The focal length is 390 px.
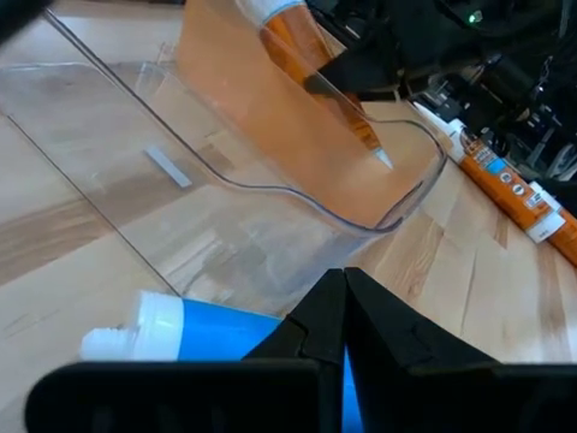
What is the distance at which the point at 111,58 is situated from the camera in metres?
0.323

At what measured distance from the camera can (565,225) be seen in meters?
0.580

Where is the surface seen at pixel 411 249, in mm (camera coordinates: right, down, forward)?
(120, 32, 373)

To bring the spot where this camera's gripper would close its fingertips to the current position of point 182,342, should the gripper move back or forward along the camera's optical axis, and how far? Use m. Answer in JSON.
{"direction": "forward", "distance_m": 0.046}

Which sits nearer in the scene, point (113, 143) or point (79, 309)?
point (79, 309)

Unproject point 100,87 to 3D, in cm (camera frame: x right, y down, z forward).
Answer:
(-13.8, -9.5, 29.3)

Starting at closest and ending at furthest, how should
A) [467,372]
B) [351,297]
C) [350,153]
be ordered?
[467,372], [351,297], [350,153]

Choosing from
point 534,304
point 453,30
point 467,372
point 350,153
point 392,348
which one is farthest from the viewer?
point 534,304

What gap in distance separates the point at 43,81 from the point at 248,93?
0.146 metres

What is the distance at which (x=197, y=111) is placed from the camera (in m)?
0.336

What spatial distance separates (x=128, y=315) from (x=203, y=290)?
0.043 metres

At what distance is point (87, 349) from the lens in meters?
0.154

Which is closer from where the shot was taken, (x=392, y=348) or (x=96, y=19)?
(x=392, y=348)

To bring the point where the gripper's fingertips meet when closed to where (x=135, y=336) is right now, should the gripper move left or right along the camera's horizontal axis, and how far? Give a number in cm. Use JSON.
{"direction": "left", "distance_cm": 7.5}

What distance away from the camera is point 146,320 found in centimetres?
15.3

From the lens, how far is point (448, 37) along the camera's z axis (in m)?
0.255

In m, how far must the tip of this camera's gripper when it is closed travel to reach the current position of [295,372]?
0.076

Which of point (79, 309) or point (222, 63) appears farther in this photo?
point (222, 63)

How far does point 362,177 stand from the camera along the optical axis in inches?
12.27

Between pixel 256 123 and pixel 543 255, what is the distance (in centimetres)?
48.2

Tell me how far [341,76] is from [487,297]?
10.48 inches

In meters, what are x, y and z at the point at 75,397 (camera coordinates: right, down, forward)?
(-0.019, 0.016, 0.035)

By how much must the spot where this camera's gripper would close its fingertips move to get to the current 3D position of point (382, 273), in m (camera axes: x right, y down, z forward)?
(0.063, 0.028, 0.215)

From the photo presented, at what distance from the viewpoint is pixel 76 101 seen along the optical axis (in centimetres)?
27.0

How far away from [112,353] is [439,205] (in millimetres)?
420

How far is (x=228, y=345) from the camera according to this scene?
0.160 m

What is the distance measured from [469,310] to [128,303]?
299 millimetres
